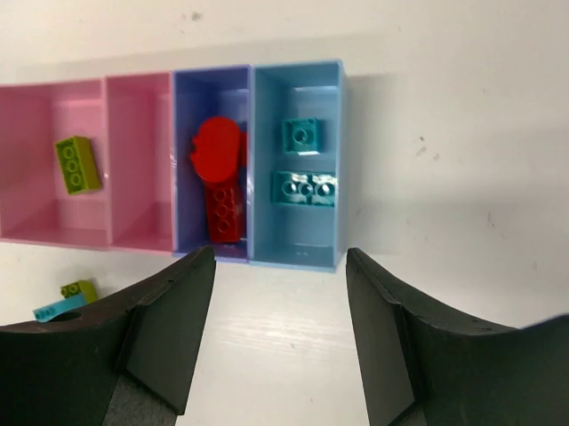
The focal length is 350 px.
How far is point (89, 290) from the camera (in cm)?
42.9
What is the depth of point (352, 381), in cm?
35.8
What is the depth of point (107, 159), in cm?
33.1
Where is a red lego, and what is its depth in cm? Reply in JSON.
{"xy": [218, 155], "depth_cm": 31.6}
